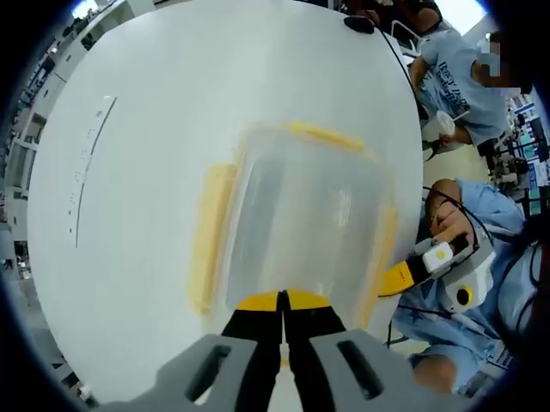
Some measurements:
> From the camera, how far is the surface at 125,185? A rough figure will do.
7 in from the camera.
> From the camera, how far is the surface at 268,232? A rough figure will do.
8 in from the camera.
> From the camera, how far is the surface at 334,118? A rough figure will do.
9 in from the camera.
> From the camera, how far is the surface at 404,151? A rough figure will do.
9 in from the camera.
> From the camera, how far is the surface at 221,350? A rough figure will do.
2 in from the camera.
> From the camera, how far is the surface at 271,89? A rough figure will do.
8 in from the camera.
